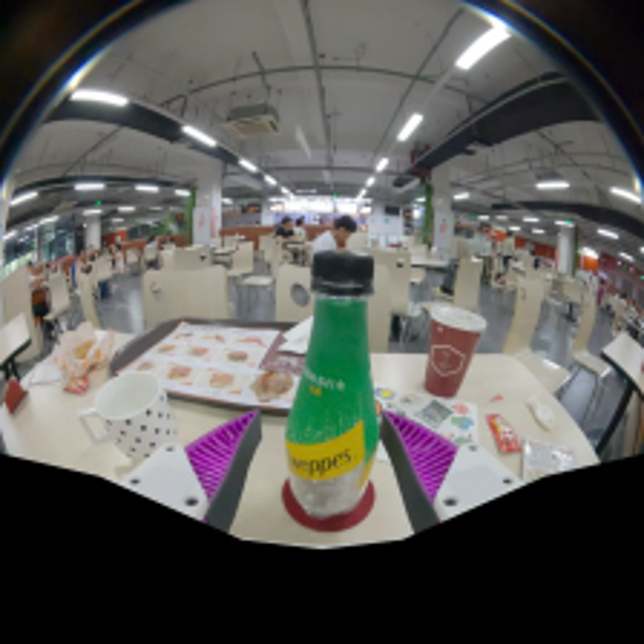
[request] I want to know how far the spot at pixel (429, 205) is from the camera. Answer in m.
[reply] 5.657 metres.
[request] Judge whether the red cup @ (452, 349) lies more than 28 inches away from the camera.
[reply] Nope.
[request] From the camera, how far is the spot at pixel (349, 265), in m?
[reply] 0.098 metres.
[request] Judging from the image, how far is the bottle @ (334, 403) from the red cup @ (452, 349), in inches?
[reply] 10.4 inches.
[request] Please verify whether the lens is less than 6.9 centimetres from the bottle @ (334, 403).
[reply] Nope.
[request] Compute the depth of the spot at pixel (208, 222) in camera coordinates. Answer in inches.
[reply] 242.1 inches.
